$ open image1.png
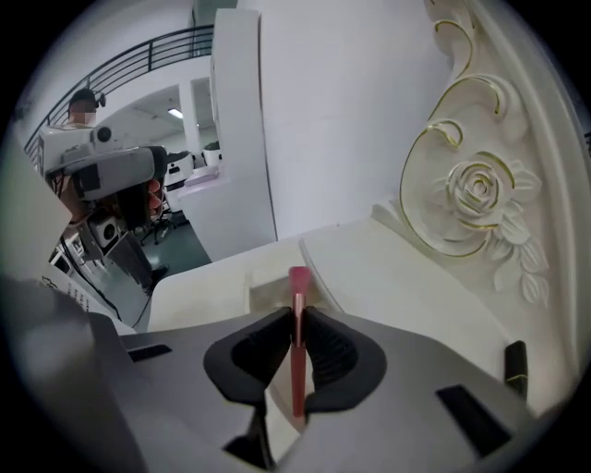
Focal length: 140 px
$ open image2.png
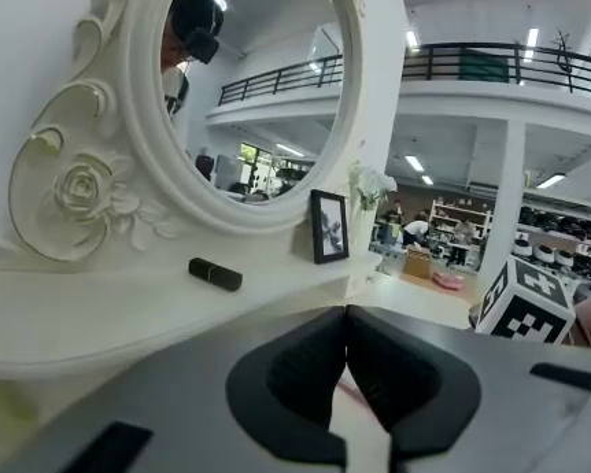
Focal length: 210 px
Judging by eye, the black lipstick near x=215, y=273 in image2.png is 27.2 centimeters from the camera.
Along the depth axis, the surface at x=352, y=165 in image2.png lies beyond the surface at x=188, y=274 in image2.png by 26.8 centimeters.
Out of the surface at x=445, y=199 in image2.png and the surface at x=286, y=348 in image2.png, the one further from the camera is the surface at x=445, y=199 in image2.png.
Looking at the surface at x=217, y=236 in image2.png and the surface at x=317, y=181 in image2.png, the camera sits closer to the surface at x=217, y=236 in image2.png.
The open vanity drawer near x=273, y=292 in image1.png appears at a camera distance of 16.3 centimeters.
